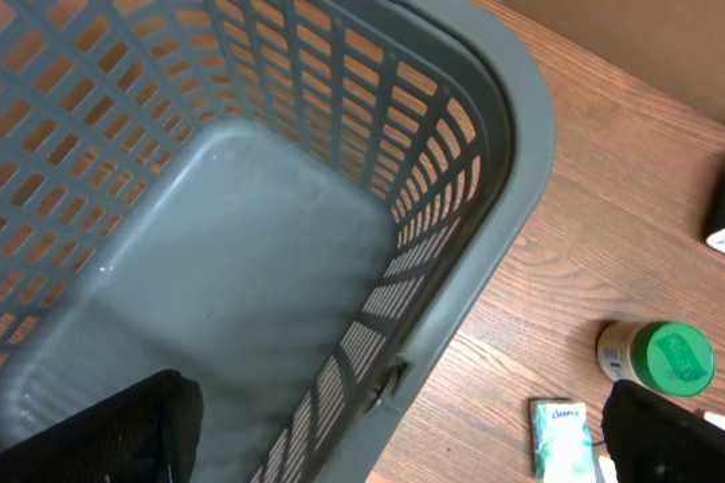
Considering only horizontal position, should the green-lidded jar at (654, 353) be moved right or left to be centred in the frame?
left
Are my jaws positioned on the left of the grey basket at (259, 163)? Yes or no?
no
Moving the grey basket at (259, 163) toward the green-lidded jar at (654, 353): up or down, as seen in the picture?
down
